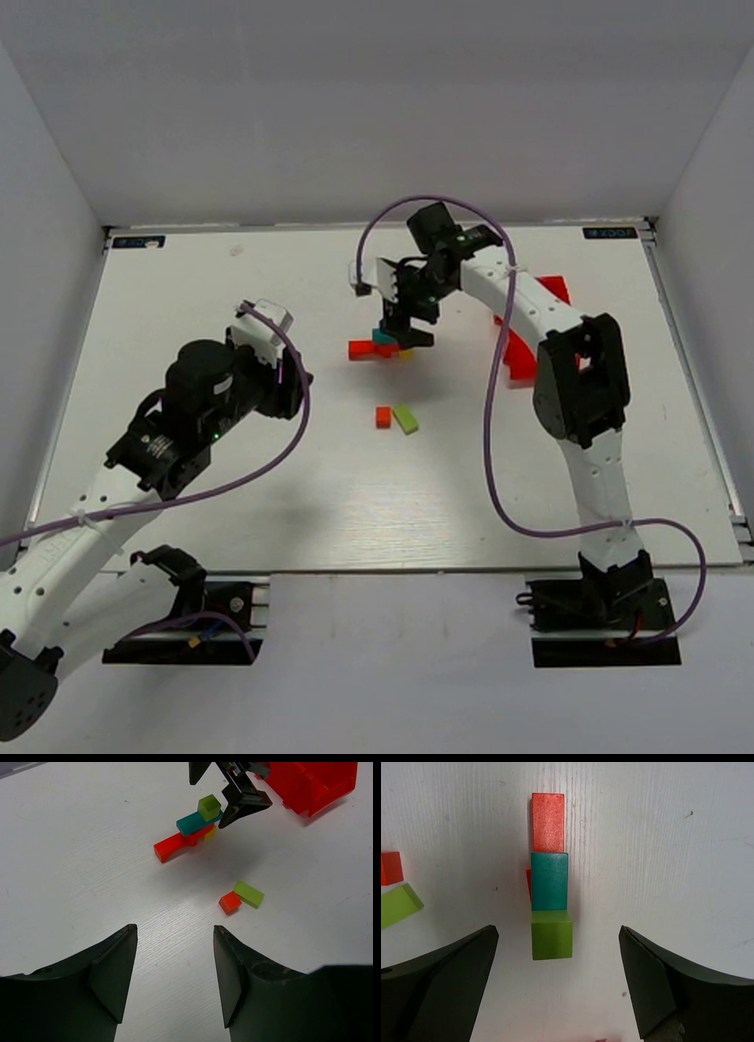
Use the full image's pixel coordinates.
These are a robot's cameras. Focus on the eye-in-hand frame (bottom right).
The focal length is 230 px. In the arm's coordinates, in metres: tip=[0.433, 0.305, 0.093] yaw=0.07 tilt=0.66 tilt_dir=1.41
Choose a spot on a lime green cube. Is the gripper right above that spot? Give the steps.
Lime green cube: pixel (551, 934)
Spot straight below the gripper: (558, 931)
Error right in the picture ≈ -0.005 m
Error up in the picture ≈ 0.001 m
Picture right, in the arm's axes = (cos(yaw), sin(yaw)) = (cos(0.07), sin(0.07)) = (0.998, 0.070)
Picture up, in the arm's axes = (-sin(yaw), cos(yaw)) = (-0.070, 0.998)
Move = error right × picture right + error up × picture up = -0.005 × (0.998, 0.070) + 0.001 × (-0.070, 0.998) = (-0.005, 0.001) m
Goal = tip + move = (0.433, 0.305) + (-0.005, 0.001) = (0.428, 0.306) m
Distance to move = √((-0.005)² + 0.001²) = 0.005 m
Lined up (within 0.02 m)? 0.005 < 0.02, so yes
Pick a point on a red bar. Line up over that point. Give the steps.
Red bar: pixel (548, 821)
Spot straight below the gripper: (558, 931)
Error right in the picture ≈ -0.001 m
Error up in the picture ≈ 0.072 m
Picture right, in the arm's axes = (cos(yaw), sin(yaw)) = (cos(0.07), sin(0.07)) = (0.998, 0.070)
Picture up, in the arm's axes = (-sin(yaw), cos(yaw)) = (-0.070, 0.998)
Move = error right × picture right + error up × picture up = -0.001 × (0.998, 0.070) + 0.072 × (-0.070, 0.998) = (-0.006, 0.072) m
Goal = tip + move = (0.433, 0.305) + (-0.006, 0.072) = (0.427, 0.377) m
Distance to move = √((-0.006)² + 0.072²) = 0.072 m
Already lined up (within 0.02 m)? 0.072 ≥ 0.02, so no
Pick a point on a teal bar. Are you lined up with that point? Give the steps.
Teal bar: pixel (549, 880)
Spot straight below the gripper: (558, 931)
Error right in the picture ≈ -0.004 m
Error up in the picture ≈ 0.030 m
Picture right, in the arm's axes = (cos(yaw), sin(yaw)) = (cos(0.07), sin(0.07)) = (0.998, 0.070)
Picture up, in the arm's axes = (-sin(yaw), cos(yaw)) = (-0.070, 0.998)
Move = error right × picture right + error up × picture up = -0.004 × (0.998, 0.070) + 0.030 × (-0.070, 0.998) = (-0.006, 0.030) m
Goal = tip + move = (0.433, 0.305) + (-0.006, 0.030) = (0.427, 0.335) m
Distance to move = √((-0.006)² + 0.030²) = 0.031 m
Lined up (within 0.02 m)? 0.031 ≥ 0.02, so no
